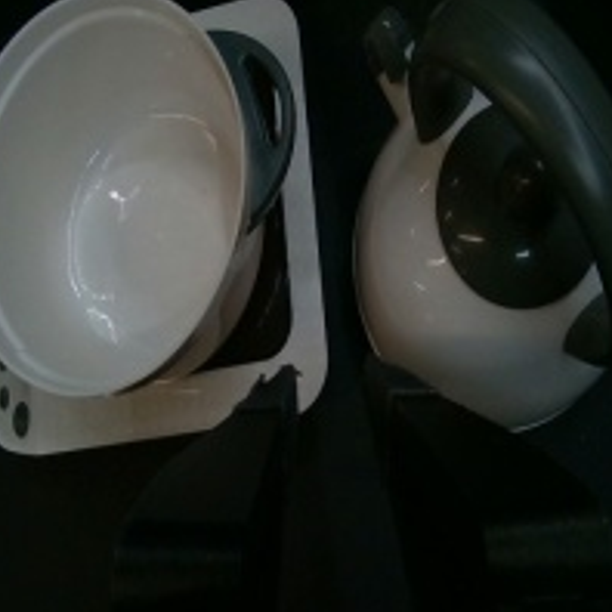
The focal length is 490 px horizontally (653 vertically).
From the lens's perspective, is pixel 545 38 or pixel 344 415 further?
pixel 344 415

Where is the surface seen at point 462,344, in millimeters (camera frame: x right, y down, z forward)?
(56, 11, 175)

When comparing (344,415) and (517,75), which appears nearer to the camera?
(517,75)

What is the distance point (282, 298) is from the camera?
0.221 meters

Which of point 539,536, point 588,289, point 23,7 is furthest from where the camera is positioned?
point 23,7

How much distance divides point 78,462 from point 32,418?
0.027 meters

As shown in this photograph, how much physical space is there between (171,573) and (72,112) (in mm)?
189

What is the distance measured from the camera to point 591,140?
0.116 metres

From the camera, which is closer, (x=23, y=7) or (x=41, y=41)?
(x=41, y=41)

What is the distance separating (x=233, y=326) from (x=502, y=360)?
10.4 centimetres

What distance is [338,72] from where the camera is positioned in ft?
0.825

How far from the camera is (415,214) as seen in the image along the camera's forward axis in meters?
0.180

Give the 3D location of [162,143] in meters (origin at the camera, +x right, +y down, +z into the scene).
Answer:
(-0.066, -0.056, 0.224)

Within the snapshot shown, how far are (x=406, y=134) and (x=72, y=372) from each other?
14.8 centimetres

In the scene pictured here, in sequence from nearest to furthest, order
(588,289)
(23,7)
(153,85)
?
(588,289) < (153,85) < (23,7)

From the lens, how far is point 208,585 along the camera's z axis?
6.9cm

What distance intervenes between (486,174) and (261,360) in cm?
11.0

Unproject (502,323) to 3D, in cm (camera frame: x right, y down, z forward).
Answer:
(6.8, 0.5, 16.8)

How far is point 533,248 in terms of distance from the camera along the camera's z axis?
0.159 metres

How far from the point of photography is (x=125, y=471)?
0.782 ft

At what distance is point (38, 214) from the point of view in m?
0.211

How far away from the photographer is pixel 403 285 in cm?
18.3

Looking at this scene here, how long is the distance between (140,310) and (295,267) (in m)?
0.070
